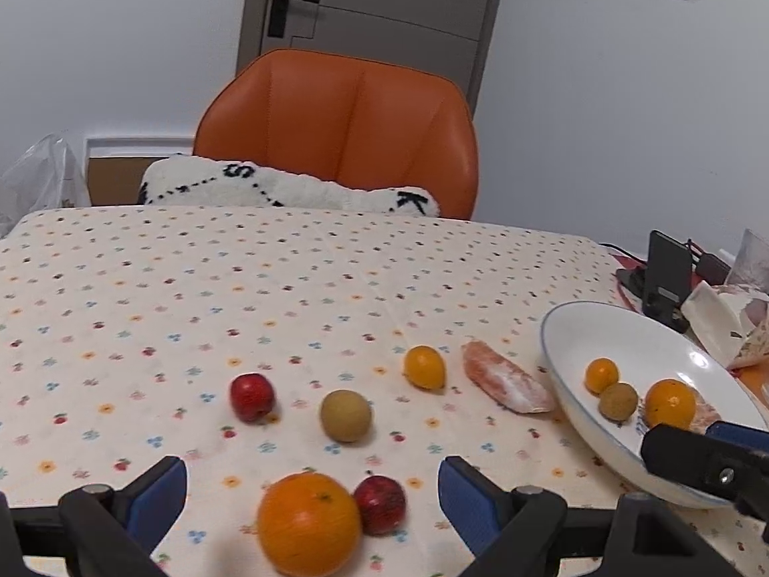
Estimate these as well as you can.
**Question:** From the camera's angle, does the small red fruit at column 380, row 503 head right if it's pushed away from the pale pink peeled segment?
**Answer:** no

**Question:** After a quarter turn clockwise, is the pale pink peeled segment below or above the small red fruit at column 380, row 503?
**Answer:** below

